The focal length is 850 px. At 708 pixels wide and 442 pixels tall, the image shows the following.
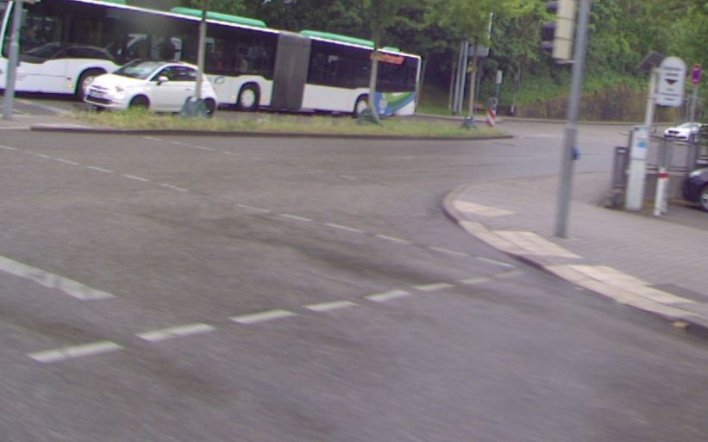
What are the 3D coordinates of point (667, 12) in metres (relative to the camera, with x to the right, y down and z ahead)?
(8.70, -5.53, 22.29)

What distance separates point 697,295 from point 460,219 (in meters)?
3.97

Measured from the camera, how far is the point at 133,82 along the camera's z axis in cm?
2279

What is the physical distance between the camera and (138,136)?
60.6ft

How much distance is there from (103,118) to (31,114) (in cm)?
208

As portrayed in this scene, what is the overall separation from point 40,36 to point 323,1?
20761 millimetres

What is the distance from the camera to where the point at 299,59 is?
3109cm

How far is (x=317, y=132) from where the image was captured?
76.5 ft

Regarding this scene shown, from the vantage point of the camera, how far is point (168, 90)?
925 inches

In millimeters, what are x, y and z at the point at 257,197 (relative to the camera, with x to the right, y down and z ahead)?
(-1293, -324, 12165)

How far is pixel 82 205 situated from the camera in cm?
1009

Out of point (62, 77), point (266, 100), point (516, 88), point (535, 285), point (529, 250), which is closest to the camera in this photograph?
point (535, 285)

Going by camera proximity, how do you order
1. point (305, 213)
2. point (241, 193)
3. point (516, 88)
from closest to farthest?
1. point (305, 213)
2. point (241, 193)
3. point (516, 88)

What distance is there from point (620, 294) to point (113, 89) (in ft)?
56.4

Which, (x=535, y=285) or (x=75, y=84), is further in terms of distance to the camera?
(x=75, y=84)

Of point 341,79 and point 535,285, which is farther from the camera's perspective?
point 341,79

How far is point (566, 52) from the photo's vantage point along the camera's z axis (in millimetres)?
10997

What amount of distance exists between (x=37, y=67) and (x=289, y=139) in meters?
7.24

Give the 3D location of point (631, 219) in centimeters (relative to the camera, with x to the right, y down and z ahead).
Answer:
(485, 0, 1445)

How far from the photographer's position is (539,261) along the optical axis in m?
9.44

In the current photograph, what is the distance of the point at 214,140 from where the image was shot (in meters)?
19.4

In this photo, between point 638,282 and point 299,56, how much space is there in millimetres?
23579

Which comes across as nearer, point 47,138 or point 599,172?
point 47,138
